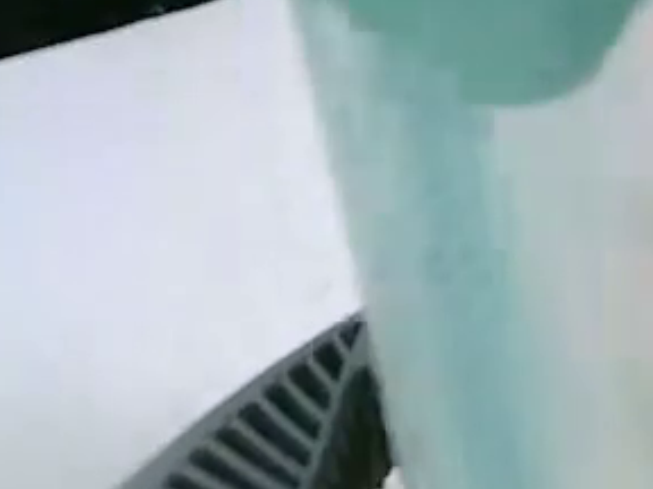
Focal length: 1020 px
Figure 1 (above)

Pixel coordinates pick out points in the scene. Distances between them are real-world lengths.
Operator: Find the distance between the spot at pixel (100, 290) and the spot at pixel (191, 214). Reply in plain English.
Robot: The Euclidean distance from the spot at pixel (100, 290) to the spot at pixel (191, 214) measures 4.5 cm.
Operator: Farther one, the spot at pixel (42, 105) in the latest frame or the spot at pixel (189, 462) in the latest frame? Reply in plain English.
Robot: Of the spot at pixel (42, 105) in the latest frame and the spot at pixel (189, 462) in the latest frame, the one sitting further away is the spot at pixel (42, 105) in the latest frame.
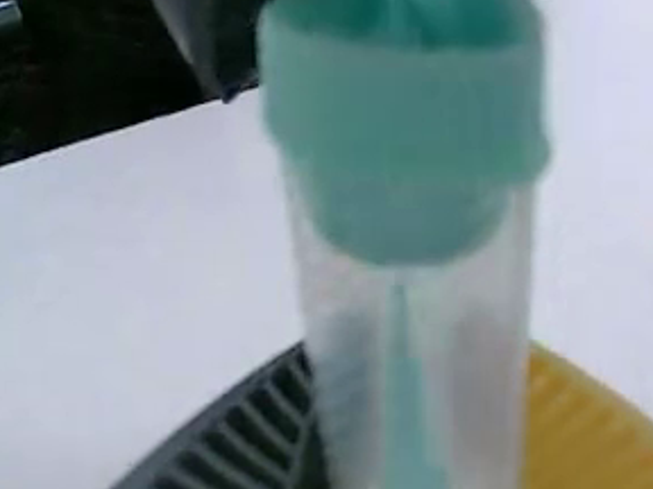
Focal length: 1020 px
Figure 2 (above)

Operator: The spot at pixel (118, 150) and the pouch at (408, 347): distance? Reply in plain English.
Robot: The Euclidean distance from the spot at pixel (118, 150) to the pouch at (408, 347) measures 42.4 cm.
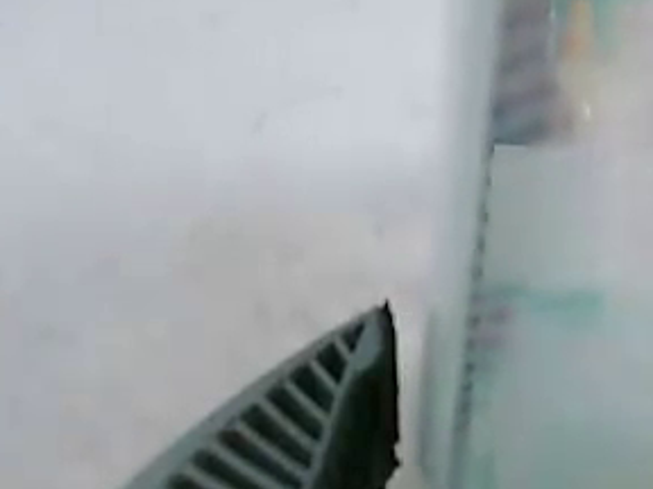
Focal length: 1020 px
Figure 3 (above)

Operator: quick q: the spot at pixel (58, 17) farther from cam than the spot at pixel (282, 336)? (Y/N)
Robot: Y
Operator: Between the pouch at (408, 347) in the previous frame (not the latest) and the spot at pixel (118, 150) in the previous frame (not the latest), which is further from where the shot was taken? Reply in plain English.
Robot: Between the spot at pixel (118, 150) in the previous frame (not the latest) and the pouch at (408, 347) in the previous frame (not the latest), the object deeper in the scene is the spot at pixel (118, 150) in the previous frame (not the latest).
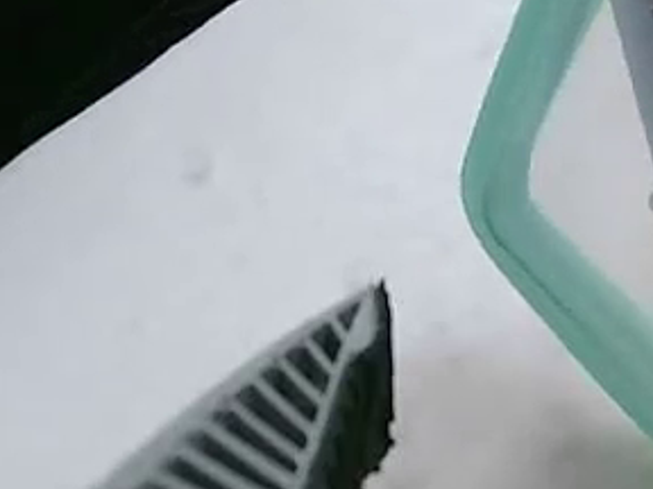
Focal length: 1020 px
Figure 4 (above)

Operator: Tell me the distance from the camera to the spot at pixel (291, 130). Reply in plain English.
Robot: The camera sees the spot at pixel (291, 130) at a depth of 45.3 cm.
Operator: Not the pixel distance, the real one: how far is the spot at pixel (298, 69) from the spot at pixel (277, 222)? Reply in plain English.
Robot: The segment joining the spot at pixel (298, 69) and the spot at pixel (277, 222) has a length of 10.2 cm.
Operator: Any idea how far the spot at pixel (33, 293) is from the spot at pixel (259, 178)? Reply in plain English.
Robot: The actual distance between the spot at pixel (33, 293) and the spot at pixel (259, 178) is close to 10.8 cm.
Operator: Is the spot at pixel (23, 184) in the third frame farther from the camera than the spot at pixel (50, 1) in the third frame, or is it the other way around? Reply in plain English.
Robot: Ranking the spot at pixel (23, 184) in the third frame and the spot at pixel (50, 1) in the third frame by depth, the farther comes out as the spot at pixel (50, 1) in the third frame.
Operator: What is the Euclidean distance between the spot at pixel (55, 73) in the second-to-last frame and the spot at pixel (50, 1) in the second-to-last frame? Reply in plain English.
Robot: The spot at pixel (55, 73) in the second-to-last frame and the spot at pixel (50, 1) in the second-to-last frame are 3.8 cm apart.
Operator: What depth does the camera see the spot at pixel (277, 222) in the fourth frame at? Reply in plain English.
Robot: In camera coordinates, the spot at pixel (277, 222) in the fourth frame has a depth of 41.4 cm.
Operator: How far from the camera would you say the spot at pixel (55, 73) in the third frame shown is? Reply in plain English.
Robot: The camera is separated from the spot at pixel (55, 73) in the third frame shown by 34.0 cm.
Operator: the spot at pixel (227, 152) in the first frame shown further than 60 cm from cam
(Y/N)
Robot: N
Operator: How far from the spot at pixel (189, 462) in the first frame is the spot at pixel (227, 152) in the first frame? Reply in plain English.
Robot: The 3D distance between the spot at pixel (227, 152) in the first frame and the spot at pixel (189, 462) in the first frame comes to 33.0 cm.
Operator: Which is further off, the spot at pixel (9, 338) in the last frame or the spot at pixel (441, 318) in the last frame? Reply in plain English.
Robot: Of the pair the spot at pixel (9, 338) in the last frame and the spot at pixel (441, 318) in the last frame, the one farther out is the spot at pixel (9, 338) in the last frame.
